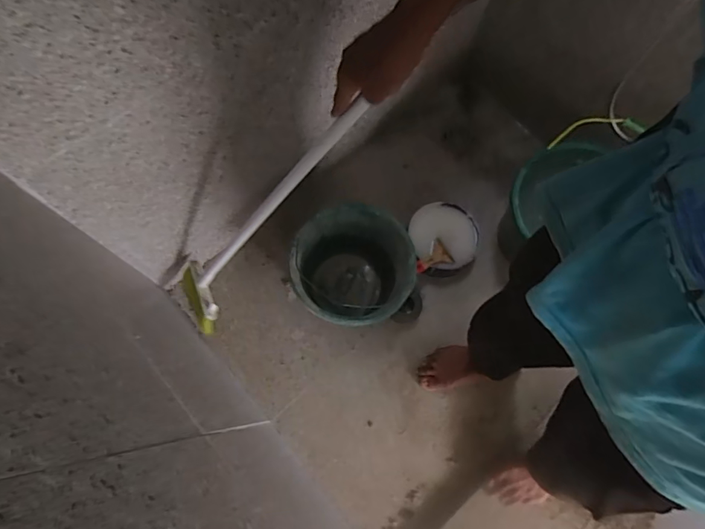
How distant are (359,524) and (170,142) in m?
0.850

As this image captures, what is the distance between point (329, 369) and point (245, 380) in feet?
0.648

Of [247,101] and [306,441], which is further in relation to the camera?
[306,441]

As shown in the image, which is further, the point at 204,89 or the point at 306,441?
the point at 306,441

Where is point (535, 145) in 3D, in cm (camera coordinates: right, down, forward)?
(46.8, -30.6, 120.8)

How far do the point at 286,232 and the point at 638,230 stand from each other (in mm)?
927

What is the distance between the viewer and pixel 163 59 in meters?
0.611

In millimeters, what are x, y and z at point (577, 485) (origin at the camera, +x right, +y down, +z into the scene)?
(269, 264, 564)

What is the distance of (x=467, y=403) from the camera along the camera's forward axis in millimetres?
1103

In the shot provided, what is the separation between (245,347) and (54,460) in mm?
881

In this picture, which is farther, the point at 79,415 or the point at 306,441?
the point at 306,441

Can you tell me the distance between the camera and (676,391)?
341 millimetres

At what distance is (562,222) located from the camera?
0.449 m

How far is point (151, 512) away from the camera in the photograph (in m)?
0.297

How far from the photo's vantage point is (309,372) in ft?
3.550

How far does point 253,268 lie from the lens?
1167 mm

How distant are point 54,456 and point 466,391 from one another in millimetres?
983

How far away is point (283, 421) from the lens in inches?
42.25

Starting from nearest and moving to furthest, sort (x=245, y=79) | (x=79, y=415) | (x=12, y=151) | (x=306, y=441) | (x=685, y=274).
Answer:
(x=685, y=274)
(x=79, y=415)
(x=12, y=151)
(x=245, y=79)
(x=306, y=441)

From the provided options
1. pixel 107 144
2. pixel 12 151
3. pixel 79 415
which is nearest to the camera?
pixel 79 415

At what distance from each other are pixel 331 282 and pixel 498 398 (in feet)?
1.588

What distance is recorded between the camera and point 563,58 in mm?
1021

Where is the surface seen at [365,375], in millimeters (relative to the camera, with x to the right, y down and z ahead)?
(31, 261, 1109)
